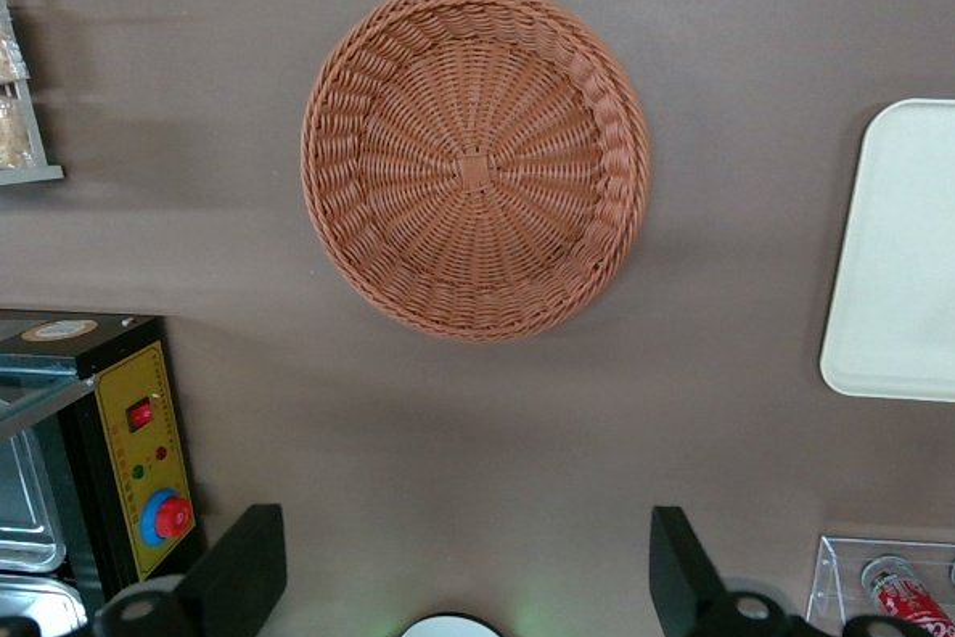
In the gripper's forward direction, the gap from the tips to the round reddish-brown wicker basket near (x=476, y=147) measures 41.5 cm.
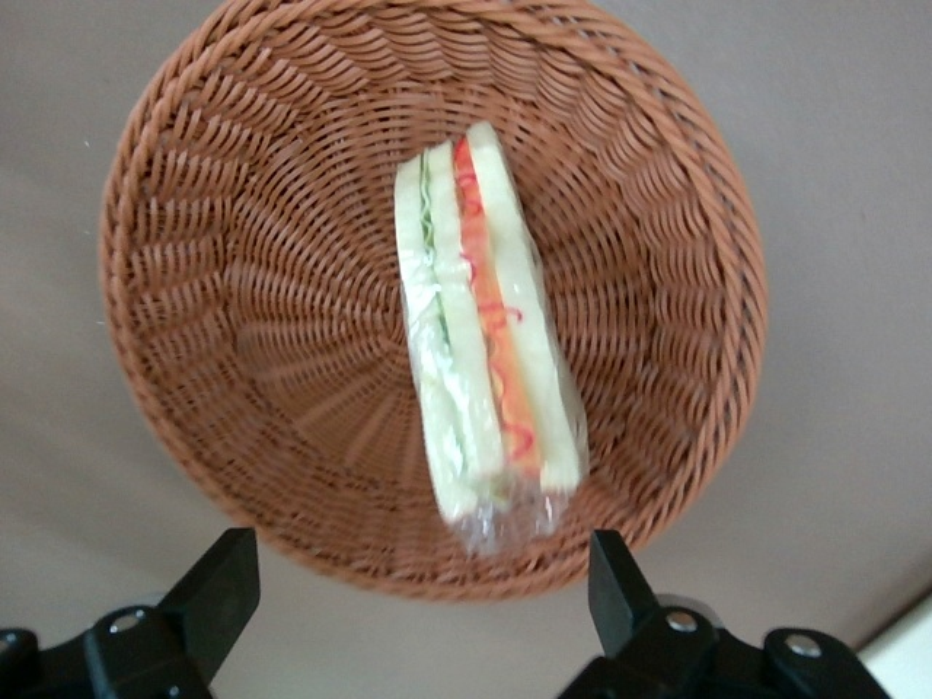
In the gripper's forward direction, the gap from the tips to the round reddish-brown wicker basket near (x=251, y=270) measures 14.0 cm.
